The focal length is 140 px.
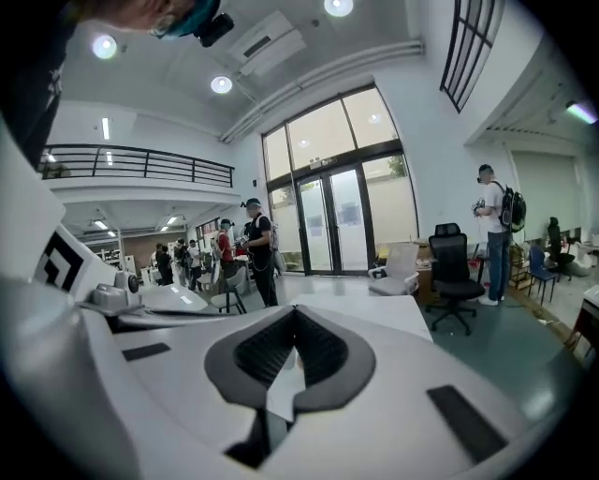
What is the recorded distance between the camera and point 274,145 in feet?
12.600

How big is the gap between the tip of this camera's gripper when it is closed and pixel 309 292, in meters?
2.742

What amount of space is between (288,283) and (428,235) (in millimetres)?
3045

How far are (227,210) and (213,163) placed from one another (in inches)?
65.95

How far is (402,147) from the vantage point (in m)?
2.116

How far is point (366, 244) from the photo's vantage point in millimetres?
2782

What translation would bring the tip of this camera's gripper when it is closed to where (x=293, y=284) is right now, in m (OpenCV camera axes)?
(-0.083, 1.078, 3.096)

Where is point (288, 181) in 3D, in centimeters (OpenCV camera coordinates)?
(-22.8, -146.9, 363.1)

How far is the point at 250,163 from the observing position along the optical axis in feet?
12.897

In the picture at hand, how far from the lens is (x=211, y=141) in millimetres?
3656

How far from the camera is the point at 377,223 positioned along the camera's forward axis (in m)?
2.651

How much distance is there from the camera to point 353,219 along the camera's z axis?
114.85 inches

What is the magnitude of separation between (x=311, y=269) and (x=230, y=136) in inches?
192.55

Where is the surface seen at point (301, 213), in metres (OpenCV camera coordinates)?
(0.116, -0.584, 3.545)

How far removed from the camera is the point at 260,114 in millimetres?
3252

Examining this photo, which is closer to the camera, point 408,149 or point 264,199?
point 408,149

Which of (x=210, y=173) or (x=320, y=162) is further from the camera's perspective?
(x=210, y=173)

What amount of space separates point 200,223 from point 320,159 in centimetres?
554.1

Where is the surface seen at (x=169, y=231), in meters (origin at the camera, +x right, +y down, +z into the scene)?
(-5.737, -0.233, 5.079)

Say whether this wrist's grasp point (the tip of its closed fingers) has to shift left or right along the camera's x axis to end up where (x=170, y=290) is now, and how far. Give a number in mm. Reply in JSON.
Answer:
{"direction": "left", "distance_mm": 1400}

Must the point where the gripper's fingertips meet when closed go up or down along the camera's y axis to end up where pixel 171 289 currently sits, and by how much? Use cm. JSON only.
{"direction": "down", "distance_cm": 55.2}

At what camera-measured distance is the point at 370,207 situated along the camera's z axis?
8.796 ft

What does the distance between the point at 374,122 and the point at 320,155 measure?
57.84 inches

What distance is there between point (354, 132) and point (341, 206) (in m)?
1.752

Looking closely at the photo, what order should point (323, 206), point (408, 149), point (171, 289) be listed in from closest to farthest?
point (171, 289)
point (408, 149)
point (323, 206)

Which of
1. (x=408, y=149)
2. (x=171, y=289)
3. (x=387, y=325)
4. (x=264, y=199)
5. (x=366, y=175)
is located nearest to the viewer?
(x=387, y=325)

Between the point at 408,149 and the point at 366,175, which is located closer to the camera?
the point at 408,149
